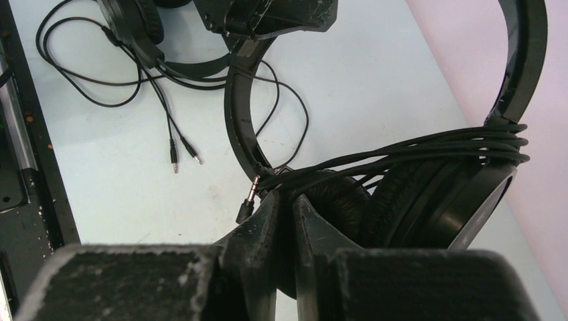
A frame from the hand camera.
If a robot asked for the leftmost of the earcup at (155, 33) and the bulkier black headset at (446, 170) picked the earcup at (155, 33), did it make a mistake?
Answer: No
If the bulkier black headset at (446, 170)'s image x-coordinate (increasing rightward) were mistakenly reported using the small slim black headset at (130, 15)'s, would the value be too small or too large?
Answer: Too small
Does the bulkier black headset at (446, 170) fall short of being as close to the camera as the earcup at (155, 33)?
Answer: No
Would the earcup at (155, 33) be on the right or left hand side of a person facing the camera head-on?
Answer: Right
